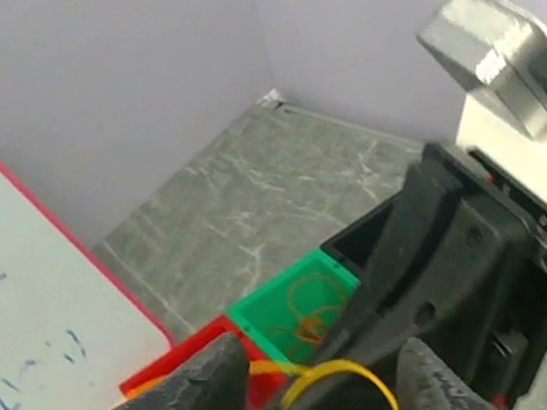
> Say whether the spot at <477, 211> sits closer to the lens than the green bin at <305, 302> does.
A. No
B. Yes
B. Yes
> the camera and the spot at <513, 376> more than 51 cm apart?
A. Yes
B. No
B. No
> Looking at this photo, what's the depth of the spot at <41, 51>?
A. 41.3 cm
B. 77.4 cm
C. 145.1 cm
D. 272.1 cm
B. 77.4 cm
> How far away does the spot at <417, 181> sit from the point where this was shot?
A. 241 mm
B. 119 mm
A. 241 mm
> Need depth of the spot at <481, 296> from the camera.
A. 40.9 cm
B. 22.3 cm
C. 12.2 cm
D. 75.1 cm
B. 22.3 cm
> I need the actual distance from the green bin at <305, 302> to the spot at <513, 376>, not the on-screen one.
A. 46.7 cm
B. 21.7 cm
A. 46.7 cm
